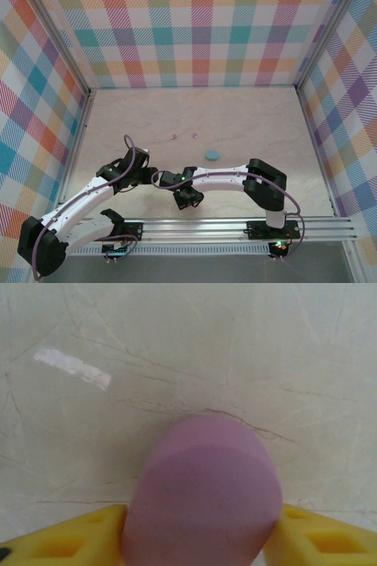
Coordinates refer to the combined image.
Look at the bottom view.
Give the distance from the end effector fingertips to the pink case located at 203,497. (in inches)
1.0in.

